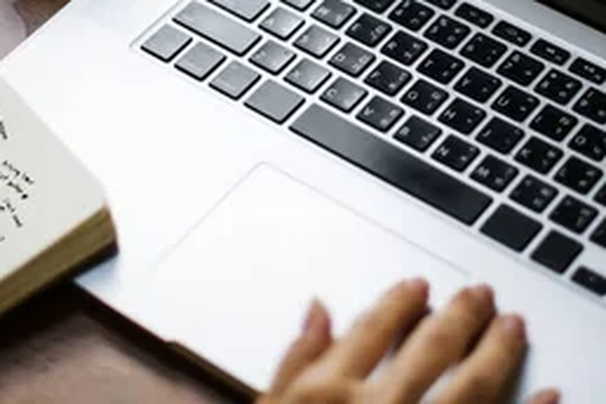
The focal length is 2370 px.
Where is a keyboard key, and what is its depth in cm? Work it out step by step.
Location: (393, 165)
Edges: (297, 118), (482, 212)
Apparent size = sqrt((482 - 297)^2 + (212 - 118)^2) = 208 px
Actual size ≈ 8.6 cm
Distance = focal length * actual size / apparent size = 2370 * 8.6 / 208 = 98.0 cm
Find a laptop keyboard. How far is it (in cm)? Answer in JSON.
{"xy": [489, 125], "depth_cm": 98.8}
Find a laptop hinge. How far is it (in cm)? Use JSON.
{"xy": [602, 17], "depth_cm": 103.6}
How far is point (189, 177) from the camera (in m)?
0.977
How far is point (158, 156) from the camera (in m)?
0.985
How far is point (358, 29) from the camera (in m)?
1.028
